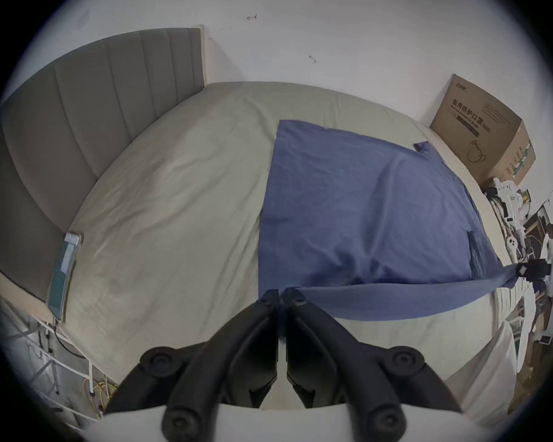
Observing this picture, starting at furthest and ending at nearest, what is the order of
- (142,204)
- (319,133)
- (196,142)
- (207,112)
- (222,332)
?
(207,112), (319,133), (196,142), (142,204), (222,332)

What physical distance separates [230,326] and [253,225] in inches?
6.14

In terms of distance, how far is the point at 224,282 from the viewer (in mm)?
173

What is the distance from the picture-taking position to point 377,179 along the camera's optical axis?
0.977ft

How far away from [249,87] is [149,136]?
53.2 centimetres

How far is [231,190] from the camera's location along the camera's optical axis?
249 millimetres

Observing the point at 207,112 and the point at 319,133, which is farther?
the point at 207,112

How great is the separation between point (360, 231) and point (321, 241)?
2.52 inches

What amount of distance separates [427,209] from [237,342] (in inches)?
15.46

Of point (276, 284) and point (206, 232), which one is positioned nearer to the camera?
point (276, 284)

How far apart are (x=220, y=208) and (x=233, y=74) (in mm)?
946

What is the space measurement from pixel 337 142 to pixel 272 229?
285 mm

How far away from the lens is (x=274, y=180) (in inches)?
10.46

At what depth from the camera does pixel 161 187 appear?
0.805 feet

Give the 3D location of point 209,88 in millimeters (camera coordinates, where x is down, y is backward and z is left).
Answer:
(-665, -658, 344)

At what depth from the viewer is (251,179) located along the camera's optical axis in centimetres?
26.5

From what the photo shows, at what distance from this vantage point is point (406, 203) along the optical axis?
0.266 meters

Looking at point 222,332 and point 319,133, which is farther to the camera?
point 319,133

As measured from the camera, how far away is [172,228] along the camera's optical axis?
8.03 inches

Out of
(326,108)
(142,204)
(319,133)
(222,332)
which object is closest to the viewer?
(222,332)

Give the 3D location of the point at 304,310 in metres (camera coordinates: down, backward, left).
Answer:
(0.046, -0.080, -0.014)

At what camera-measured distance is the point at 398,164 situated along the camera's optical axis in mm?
333

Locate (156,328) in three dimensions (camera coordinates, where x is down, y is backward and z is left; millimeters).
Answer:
(115, -132, 130)
